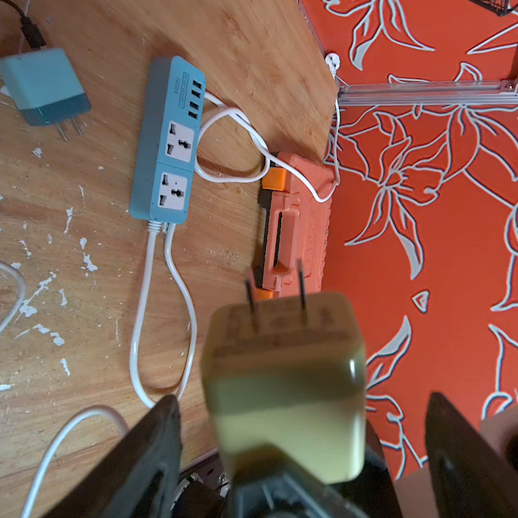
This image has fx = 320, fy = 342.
Query: To push the blue power strip located at (175, 92) closer to the pale yellow wall charger located at (284, 352), which way in the camera image should the gripper shove it, left or right?
A. right B. left
Result: A
Query: Suppose a radar at the camera lens pinged once. Would the echo off the pale yellow wall charger located at (284, 352) arrive after the echo off the blue power strip located at (175, 92)?
A. no B. yes
Result: A
Query: If the pale yellow wall charger located at (284, 352) is dragged toward the blue power strip located at (175, 92), which side of the pale yellow wall charger located at (284, 352) trails, right or left?
A. right B. left
Result: A
